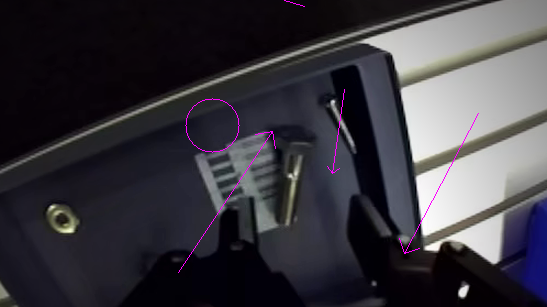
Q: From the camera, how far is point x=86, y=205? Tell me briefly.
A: About 19.2 cm.
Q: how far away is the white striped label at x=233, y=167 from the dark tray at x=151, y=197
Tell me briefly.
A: The distance is about 4.2 cm.
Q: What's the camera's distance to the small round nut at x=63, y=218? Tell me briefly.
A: 19.2 cm or so.
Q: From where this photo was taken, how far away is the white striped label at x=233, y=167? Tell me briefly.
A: That's 19.5 cm.
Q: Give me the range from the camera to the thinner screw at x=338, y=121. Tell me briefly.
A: It's about 19.1 cm away.
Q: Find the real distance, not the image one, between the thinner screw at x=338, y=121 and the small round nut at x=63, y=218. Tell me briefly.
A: Roughly 14.3 cm in a straight line.
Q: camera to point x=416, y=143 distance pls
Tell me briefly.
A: 21.0 cm.
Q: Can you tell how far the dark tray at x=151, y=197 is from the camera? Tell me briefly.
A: About 19.5 cm.
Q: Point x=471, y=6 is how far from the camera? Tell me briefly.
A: Close to 19.0 cm.
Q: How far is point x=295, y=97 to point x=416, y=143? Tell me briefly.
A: approx 7.1 cm
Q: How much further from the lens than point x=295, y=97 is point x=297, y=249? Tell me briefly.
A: It's 3.0 cm deeper.
